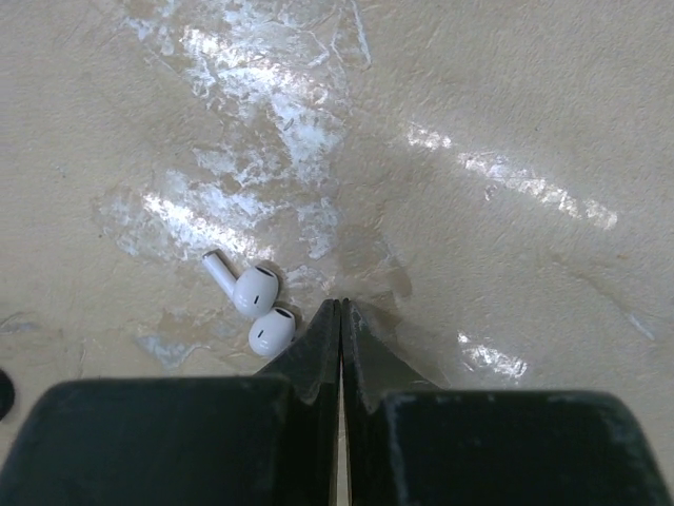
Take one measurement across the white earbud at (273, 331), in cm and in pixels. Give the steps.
Actual size ~ 2.0 cm
Edge pixels: (254, 351), (291, 314)
Apparent size = sqrt((291 - 254)**2 + (351 - 314)**2) = 52 px
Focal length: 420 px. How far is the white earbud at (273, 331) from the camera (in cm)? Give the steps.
Distance from the camera = focal length * actual size / apparent size = 420 * 2.0 / 52 = 16.2 cm
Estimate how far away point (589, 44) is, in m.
0.126
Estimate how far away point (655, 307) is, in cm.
13.7
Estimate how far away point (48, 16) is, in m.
0.149
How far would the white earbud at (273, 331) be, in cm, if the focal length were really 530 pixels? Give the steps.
Distance from the camera = focal length * actual size / apparent size = 530 * 2.0 / 52 = 20.4 cm
